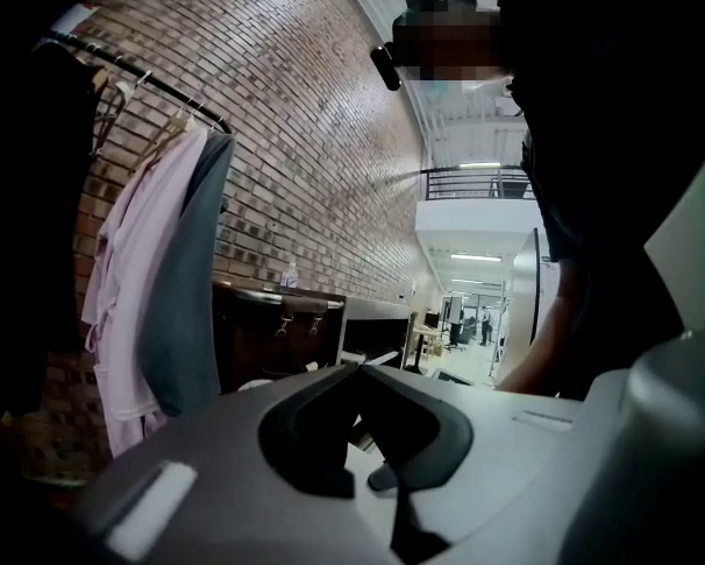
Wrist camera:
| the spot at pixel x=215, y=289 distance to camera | 40.5cm |
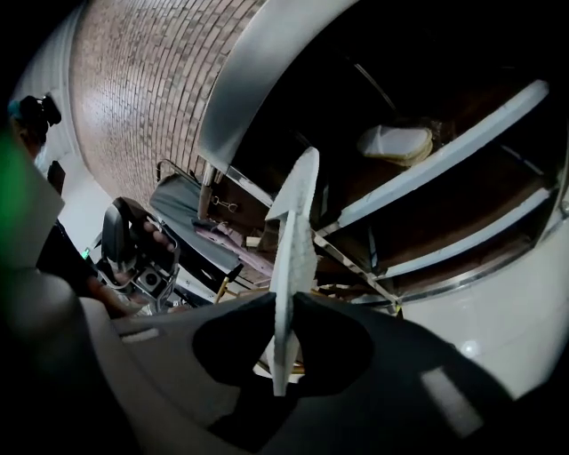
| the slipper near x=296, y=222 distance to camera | 10.7cm |
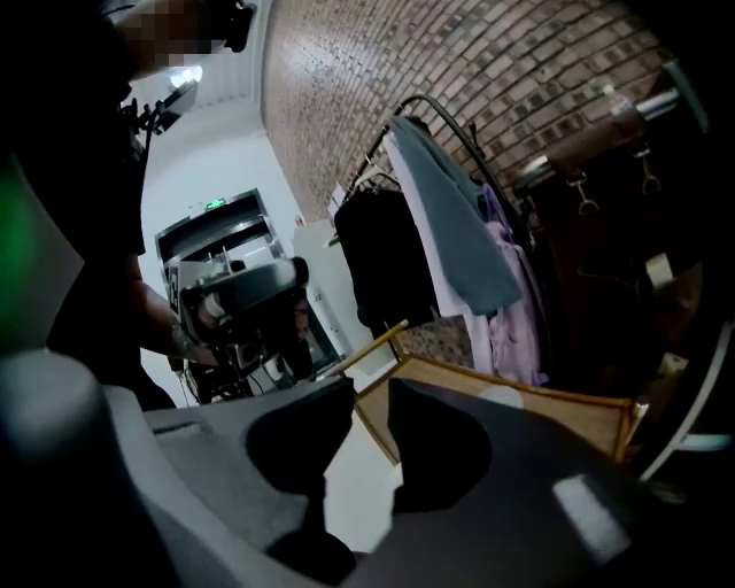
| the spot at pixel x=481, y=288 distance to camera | 30.7cm |
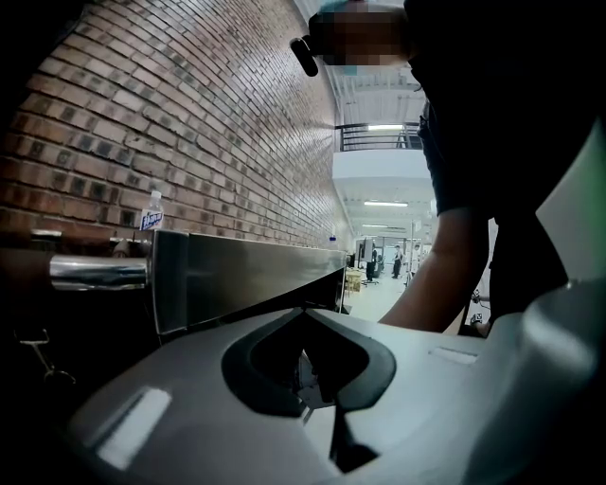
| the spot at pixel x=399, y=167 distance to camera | 220.3cm |
